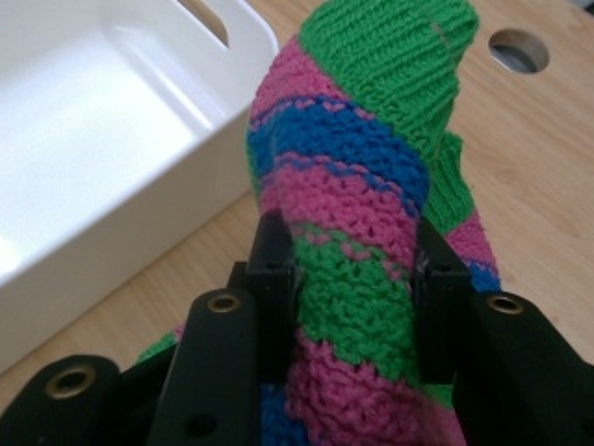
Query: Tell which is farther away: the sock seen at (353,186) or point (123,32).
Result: Point (123,32)
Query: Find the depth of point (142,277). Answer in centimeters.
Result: Approximately 24.4 centimeters
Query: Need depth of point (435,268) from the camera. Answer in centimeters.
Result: Approximately 7.6 centimeters
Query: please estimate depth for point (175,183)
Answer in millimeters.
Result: Approximately 196 millimeters
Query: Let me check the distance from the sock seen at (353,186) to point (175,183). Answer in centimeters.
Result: Approximately 13.3 centimeters
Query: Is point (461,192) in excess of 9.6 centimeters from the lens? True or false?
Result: True
